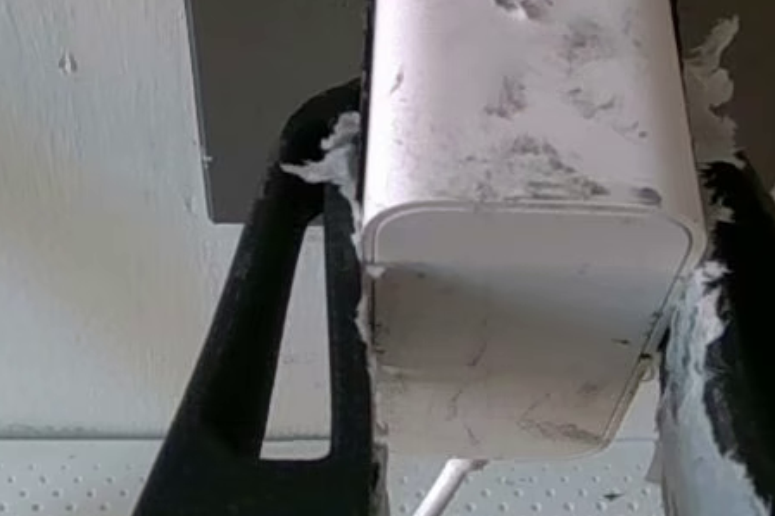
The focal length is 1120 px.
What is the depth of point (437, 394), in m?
0.12
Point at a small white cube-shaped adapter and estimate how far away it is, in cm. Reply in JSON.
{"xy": [530, 242], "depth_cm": 9.9}
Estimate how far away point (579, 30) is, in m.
0.11
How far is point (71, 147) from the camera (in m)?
0.18
